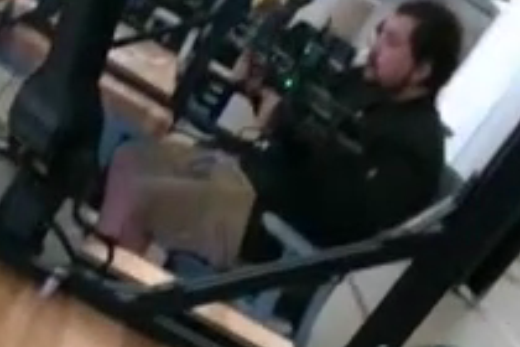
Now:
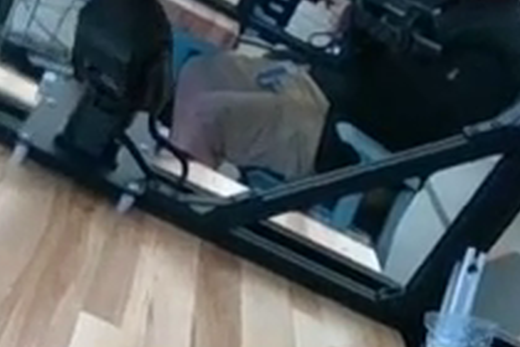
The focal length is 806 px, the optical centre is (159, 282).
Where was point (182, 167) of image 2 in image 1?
[107, 253]
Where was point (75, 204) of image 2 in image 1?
[1, 285]
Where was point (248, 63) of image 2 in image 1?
[180, 150]
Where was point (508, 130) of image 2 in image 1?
[418, 237]
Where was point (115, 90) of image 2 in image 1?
[44, 173]
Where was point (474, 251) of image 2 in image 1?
out of view
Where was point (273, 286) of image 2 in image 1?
out of view
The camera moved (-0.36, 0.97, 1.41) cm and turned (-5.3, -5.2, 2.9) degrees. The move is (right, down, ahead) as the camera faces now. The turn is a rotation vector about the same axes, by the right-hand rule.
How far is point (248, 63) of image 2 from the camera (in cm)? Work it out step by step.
Same point in image 1: (180, 150)
Lens distortion: small
Without the rotation = (180, 150) rotated by (5.3, 5.2, -2.9) degrees = (246, 68)
Parallax in y = 68 - 63 = 5 px, too small to triangulate
Estimated depth: about 214.2 cm
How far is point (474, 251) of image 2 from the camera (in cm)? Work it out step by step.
Same point in image 1: out of view, so can't triangulate
Estimated depth: about 76.9 cm
